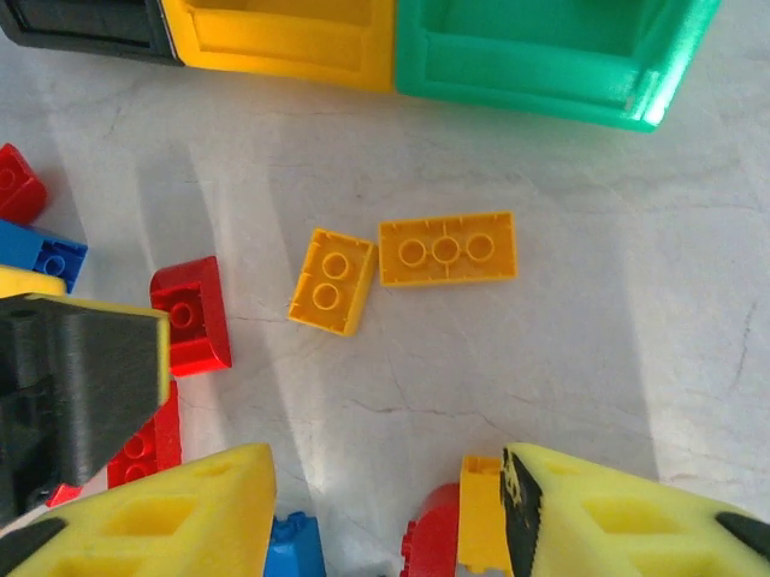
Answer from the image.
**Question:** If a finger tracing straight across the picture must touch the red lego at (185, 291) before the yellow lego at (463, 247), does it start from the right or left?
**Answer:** left

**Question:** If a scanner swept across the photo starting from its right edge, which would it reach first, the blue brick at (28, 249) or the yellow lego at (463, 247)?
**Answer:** the yellow lego

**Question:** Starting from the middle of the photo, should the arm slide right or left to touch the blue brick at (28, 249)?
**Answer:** left

